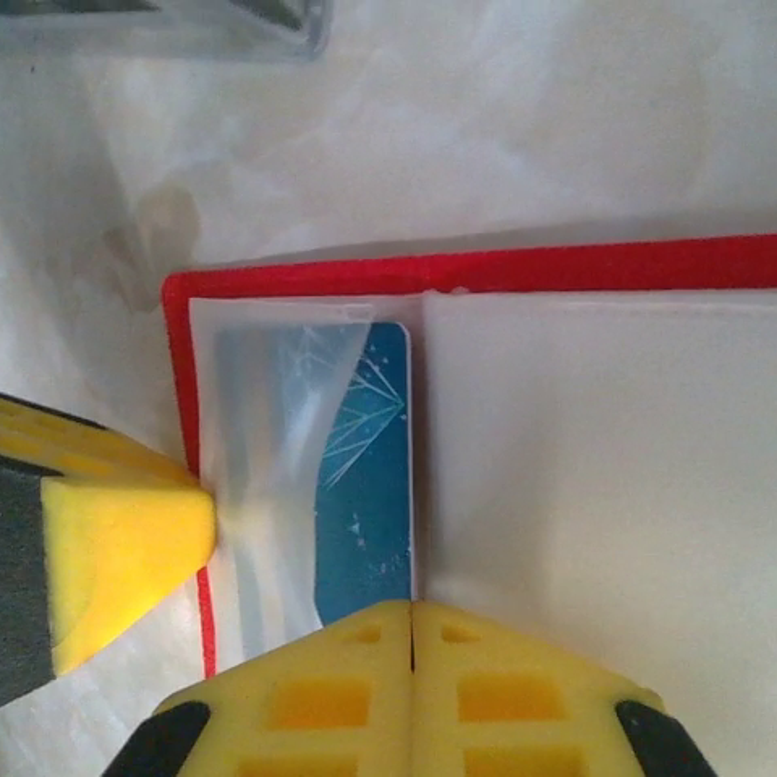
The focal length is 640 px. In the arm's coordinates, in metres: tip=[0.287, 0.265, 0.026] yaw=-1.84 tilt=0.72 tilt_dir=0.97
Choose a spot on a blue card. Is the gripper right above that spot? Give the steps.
Blue card: at (369, 470)
Going straight down, the gripper lands at: (459, 599)
Error right in the picture: about -0.017 m
Error up in the picture: about 0.019 m
Picture right, in the arm's axes = (cos(yaw), sin(yaw)) = (cos(-1.84), sin(-1.84)) = (-0.266, -0.964)
Picture up, in the arm's axes = (-sin(yaw), cos(yaw)) = (0.964, -0.266)
Move = error right * picture right + error up * picture up = -0.017 * (-0.266, -0.964) + 0.019 * (0.964, -0.266) = (0.023, 0.011) m
Target = tip + move = (0.287, 0.265) + (0.023, 0.011) = (0.310, 0.276) m
Distance to move = sqrt(0.023^2 + 0.011^2) = 0.025 m
Lined up (within 0.02 m)? 0.025 >= 0.02, so no
